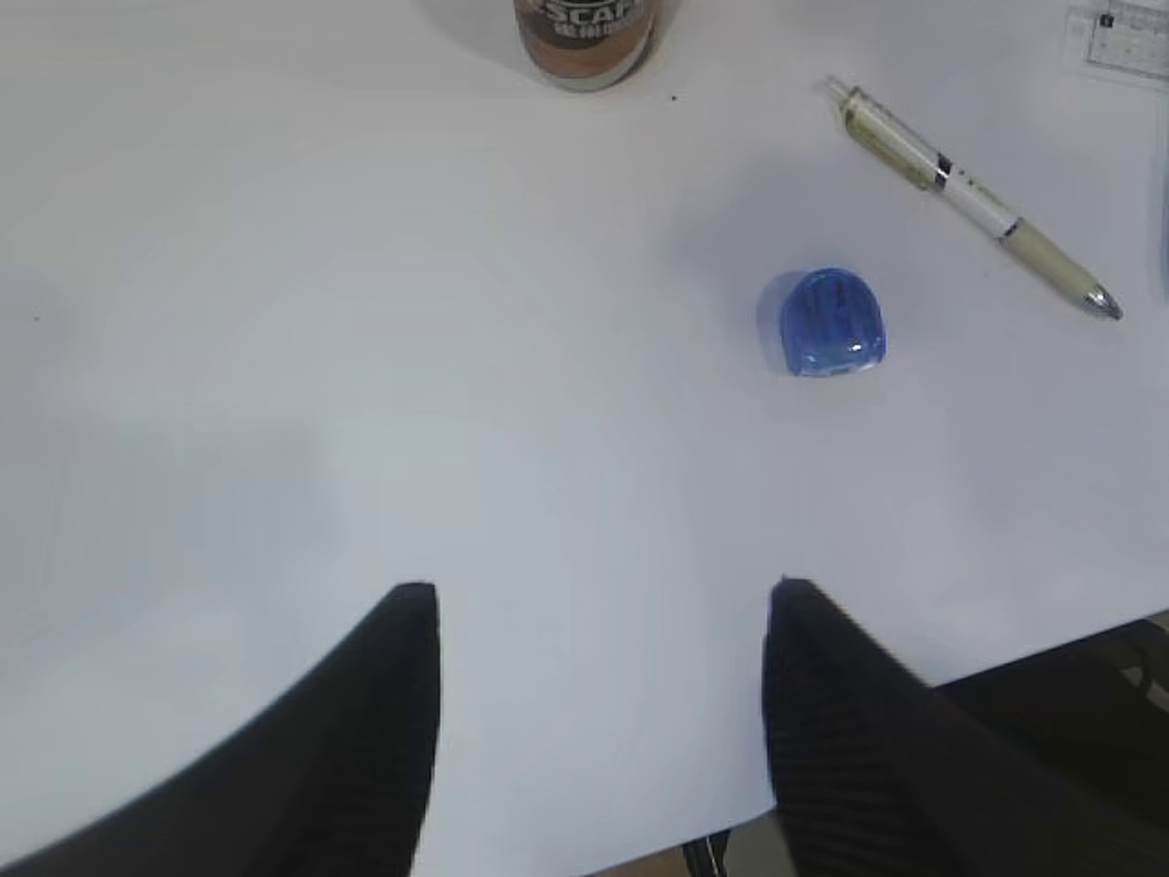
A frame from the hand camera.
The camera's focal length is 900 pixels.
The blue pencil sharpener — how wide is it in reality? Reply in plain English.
Something like 0.037 meters.
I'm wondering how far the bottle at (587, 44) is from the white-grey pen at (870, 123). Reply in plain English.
The distance is about 0.119 meters.
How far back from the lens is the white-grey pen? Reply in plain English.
I'd estimate 0.363 meters.
